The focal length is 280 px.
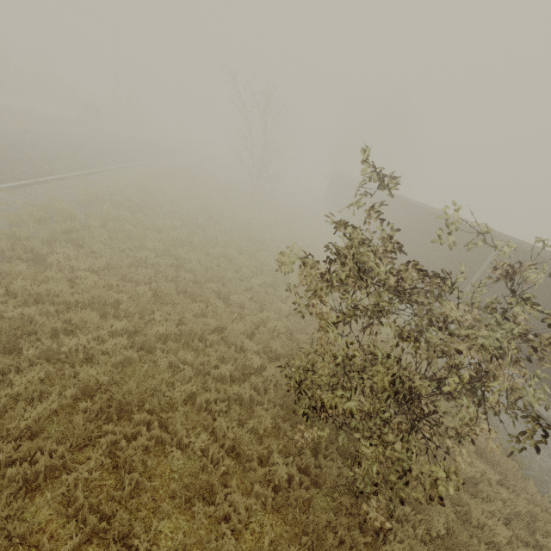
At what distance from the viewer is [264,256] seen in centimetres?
1465

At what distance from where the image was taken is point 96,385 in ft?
18.1

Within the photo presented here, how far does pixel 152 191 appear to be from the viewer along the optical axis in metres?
17.7

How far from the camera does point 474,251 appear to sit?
12.4 metres

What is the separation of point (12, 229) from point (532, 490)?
53.3 feet

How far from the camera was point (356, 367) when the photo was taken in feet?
17.6

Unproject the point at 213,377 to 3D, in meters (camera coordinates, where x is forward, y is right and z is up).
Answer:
(6.84, -1.55, -2.53)

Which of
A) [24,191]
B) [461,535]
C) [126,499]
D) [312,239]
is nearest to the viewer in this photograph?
[126,499]

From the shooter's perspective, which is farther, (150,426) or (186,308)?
(186,308)

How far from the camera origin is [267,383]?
716 cm

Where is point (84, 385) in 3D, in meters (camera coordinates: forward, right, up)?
(5.38, -3.73, -2.14)

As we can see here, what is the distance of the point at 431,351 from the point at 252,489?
4.03 metres

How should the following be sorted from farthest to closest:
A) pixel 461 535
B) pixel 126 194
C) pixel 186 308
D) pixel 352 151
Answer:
pixel 352 151, pixel 126 194, pixel 186 308, pixel 461 535

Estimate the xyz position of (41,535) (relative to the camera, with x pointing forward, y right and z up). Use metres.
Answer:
(3.68, -3.13, -3.48)

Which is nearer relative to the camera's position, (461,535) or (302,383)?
(302,383)

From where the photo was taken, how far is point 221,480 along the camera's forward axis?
4941mm

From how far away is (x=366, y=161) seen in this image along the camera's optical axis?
3555 mm

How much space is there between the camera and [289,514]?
190 inches

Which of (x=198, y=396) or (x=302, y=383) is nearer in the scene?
(x=302, y=383)
